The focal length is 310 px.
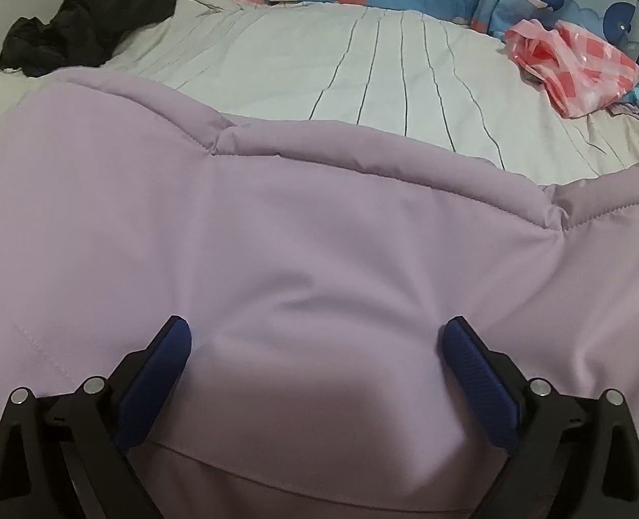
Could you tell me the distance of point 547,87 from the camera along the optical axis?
0.439 m

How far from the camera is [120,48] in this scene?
0.522 meters

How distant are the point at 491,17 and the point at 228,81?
749mm

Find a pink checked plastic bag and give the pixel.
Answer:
[575, 61]

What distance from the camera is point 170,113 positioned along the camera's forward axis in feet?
0.524

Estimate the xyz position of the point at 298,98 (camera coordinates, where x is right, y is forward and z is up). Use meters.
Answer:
(-0.027, 0.370, 0.210)

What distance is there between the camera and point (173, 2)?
1.762 feet

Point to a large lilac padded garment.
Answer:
(296, 227)

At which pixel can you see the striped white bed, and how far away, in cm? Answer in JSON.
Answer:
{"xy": [367, 55], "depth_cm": 50.1}

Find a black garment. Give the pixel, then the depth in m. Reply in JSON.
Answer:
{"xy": [99, 10], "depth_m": 0.381}

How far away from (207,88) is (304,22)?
1.214 ft

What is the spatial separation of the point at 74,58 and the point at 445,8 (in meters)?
1.014

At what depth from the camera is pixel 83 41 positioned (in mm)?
378

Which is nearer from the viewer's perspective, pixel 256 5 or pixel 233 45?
pixel 233 45

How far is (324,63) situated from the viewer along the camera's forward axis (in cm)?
47.2

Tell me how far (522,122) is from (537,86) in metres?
0.230

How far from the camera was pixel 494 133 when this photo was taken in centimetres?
32.7

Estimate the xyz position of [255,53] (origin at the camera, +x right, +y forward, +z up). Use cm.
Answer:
(-12.3, 49.7, 39.3)

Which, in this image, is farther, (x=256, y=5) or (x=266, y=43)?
(x=256, y=5)

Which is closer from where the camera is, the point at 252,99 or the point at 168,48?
the point at 252,99

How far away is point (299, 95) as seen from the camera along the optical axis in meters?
0.379
